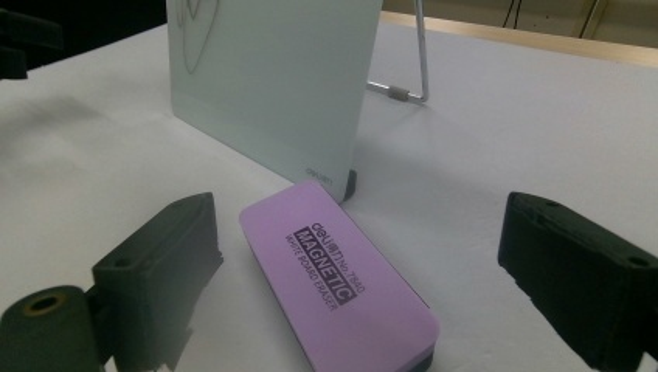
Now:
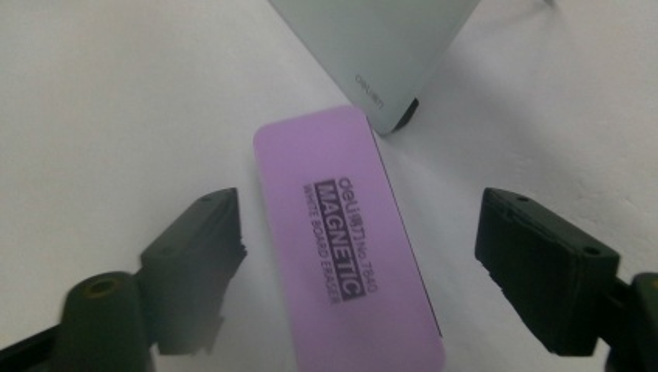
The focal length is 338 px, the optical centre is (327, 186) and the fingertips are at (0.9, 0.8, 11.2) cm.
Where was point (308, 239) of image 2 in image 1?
[299, 270]
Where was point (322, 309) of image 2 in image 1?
[324, 317]
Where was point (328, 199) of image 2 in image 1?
[307, 240]
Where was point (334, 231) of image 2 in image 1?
[318, 259]
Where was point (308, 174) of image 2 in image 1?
[287, 228]
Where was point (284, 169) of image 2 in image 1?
[268, 230]
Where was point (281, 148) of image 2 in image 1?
[262, 218]
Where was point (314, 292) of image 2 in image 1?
[314, 306]
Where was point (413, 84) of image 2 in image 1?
[345, 159]
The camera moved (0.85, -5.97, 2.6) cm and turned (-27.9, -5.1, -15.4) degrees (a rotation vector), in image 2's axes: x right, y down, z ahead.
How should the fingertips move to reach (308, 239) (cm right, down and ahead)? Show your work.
Same point in image 1: (299, 270)
Lens distortion: small
Without the rotation = (299, 270) rotated by (27.9, 5.1, 15.4) degrees = (331, 98)
Disparity in y = 98 - 239 = -141 px
Pixels from centre = 98 - 186 = -88 px
Depth = (focal length · move down - pixels from centre · move ahead) / disparity = (338 · (-5.97) - (-88) · 2.6) / (-141) = (-2017.86 - (-228.8)) / (-141) = -1789.06 / (-141) = 12.7 cm
Right of the camera = (x - centre x) · depth / focal length = (308 - 327) · 12.7 / 338 = -0.7 cm
Down from the camera = (y - centre y) · depth / focal length = (239 - 186) · 12.7 / 338 = 2.0 cm
Offset = (right, down, depth) - fingertips = (-0.7, 2.0, 12.7) - (0.9, 0.8, 11.2) = (-1.6, 1.2, 1.5) cm
Is that point where the fingertips would close? maybe
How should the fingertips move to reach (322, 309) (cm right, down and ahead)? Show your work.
Same point in image 1: (324, 317)
Lens distortion: small
Without the rotation = (324, 317) rotated by (27.9, 5.1, 15.4) degrees = (343, 147)
Disparity in y = 147 - 309 = -162 px
Pixels from centre = 147 - 186 = -39 px
Depth = (focal length · move down - pixels from centre · move ahead) / disparity = (338 · (-5.97) - (-39) · 2.6) / (-162) = (-2017.86 - (-101.4)) / (-162) = -1916.46 / (-162) = 11.8 cm
Right of the camera = (x - centre x) · depth / focal length = (322 - 327) · 11.8 / 338 = -0.2 cm
Down from the camera = (y - centre y) · depth / focal length = (309 - 186) · 11.8 / 338 = 4.3 cm
Offset = (right, down, depth) - fingertips = (-0.2, 4.3, 11.8) - (0.9, 0.8, 11.2) = (-1.1, 3.5, 0.6) cm
Is that point where the fingertips would close? no
